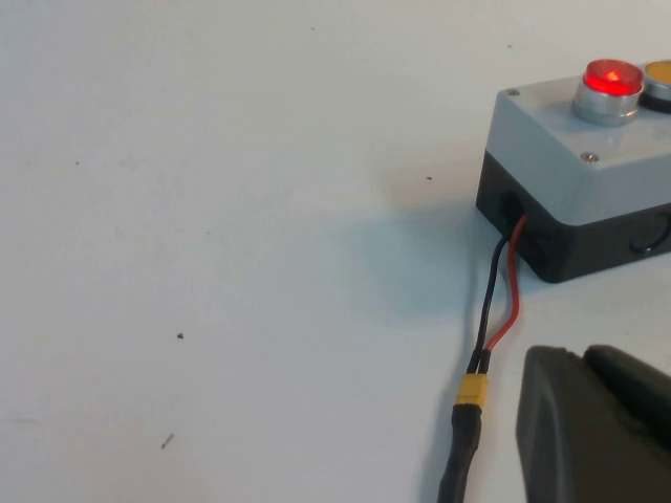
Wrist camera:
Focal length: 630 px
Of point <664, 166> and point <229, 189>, point <664, 166> is higher.
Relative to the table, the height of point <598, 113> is 7 centimetres.
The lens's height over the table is 22 centimetres.
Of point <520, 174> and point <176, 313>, point <520, 174> is higher.
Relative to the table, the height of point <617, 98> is 8 centimetres.
